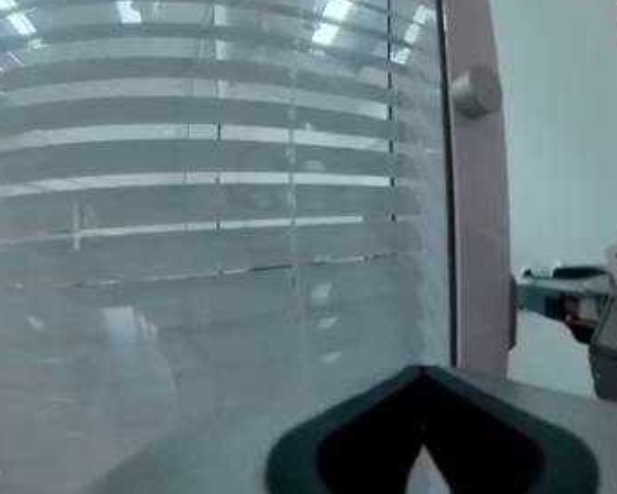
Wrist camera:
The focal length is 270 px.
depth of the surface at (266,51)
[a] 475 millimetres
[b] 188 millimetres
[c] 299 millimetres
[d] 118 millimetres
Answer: d
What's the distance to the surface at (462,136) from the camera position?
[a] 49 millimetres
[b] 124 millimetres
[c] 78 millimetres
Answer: b
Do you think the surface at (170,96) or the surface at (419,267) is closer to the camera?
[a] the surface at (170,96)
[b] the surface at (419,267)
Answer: a
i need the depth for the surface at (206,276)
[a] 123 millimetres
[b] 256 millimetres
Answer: a
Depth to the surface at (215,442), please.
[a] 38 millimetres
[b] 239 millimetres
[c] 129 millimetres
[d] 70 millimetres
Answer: c
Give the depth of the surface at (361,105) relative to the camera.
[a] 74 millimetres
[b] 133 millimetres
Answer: b
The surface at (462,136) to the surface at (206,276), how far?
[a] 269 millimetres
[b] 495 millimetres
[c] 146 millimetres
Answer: c
